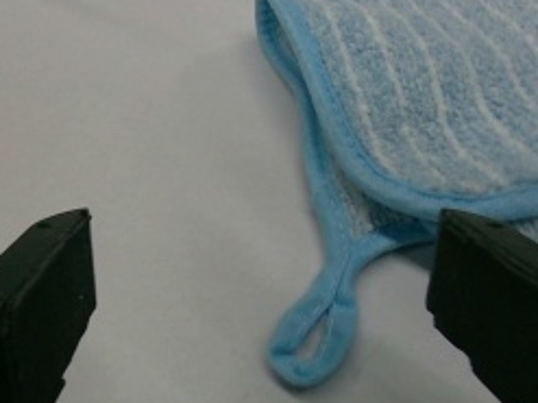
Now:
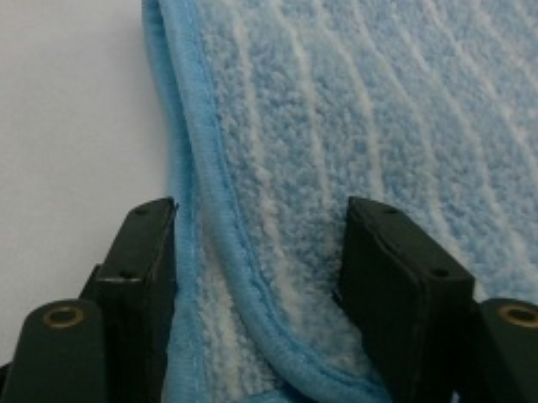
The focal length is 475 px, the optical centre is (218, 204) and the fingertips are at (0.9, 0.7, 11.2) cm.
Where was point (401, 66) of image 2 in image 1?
[445, 22]
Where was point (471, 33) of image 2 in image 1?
out of view
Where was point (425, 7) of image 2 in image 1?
out of view
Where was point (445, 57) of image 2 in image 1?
[478, 13]
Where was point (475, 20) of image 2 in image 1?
out of view
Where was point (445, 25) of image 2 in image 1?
out of view
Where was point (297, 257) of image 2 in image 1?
[385, 137]
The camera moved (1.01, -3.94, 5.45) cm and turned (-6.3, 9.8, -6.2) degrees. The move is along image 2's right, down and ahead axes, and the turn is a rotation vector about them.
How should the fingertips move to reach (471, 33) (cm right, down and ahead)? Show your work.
Same point in image 1: out of view, so can't triangulate
Estimated depth: about 13.1 cm
Right of the camera = (x - centre x) * depth / focal length = (471 - 218) * 13.1 / 475 = 7.0 cm
Down from the camera = (y - centre y) * depth / focal length = (33 - 204) * 13.1 / 475 = -4.7 cm
From the fingertips = (right, down, depth) - fingertips = (7.0, -4.7, 13.1) - (0.9, 0.7, 11.2) = (6.1, -5.4, 1.9) cm
If I closed now, would that point be between the fingertips? no
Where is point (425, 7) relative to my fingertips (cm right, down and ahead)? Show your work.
Same point in image 1: out of view, so can't triangulate
Estimated depth: about 13.4 cm
Right of the camera = (x - centre x) * depth / focal length = (425 - 218) * 13.4 / 475 = 5.8 cm
Down from the camera = (y - centre y) * depth / focal length = (7 - 204) * 13.4 / 475 = -5.6 cm
From the fingertips = (right, down, depth) - fingertips = (5.8, -5.6, 13.4) - (0.9, 0.7, 11.2) = (4.9, -6.3, 2.2) cm
If I closed now, would that point be between the fingertips? no
